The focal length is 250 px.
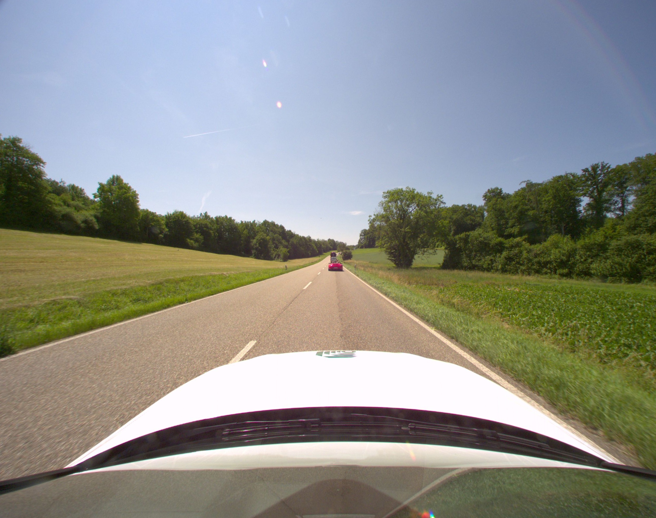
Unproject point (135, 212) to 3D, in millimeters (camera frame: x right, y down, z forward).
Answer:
(-52095, -11865, 64732)

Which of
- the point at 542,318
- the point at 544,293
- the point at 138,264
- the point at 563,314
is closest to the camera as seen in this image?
the point at 542,318

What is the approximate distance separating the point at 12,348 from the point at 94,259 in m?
18.3

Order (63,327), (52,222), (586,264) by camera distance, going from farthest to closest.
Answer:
(52,222) > (586,264) > (63,327)

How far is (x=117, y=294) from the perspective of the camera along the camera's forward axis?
8.85 metres

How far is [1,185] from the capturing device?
39517 millimetres

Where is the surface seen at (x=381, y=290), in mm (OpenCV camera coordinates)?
(2338, 1559, 11782)

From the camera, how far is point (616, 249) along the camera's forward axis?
3366cm

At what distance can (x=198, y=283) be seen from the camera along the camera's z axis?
44.4ft

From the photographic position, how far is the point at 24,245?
21.4 m

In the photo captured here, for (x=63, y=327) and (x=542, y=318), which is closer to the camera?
(x=63, y=327)

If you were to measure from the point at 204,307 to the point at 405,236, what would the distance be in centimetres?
5991

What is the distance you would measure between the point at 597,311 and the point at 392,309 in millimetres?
12961

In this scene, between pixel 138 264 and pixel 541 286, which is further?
pixel 541 286

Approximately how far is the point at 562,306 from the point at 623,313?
8.20ft

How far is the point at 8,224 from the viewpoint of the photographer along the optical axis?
38.8 meters

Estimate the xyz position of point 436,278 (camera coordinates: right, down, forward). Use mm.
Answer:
(13436, 2701, 31835)

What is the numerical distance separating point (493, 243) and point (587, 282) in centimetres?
1562

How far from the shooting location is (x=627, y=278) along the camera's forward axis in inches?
1279

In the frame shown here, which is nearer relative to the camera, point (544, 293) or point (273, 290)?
point (273, 290)

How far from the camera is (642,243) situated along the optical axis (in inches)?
1249

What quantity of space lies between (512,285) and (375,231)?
106 feet

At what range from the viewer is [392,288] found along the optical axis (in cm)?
1186
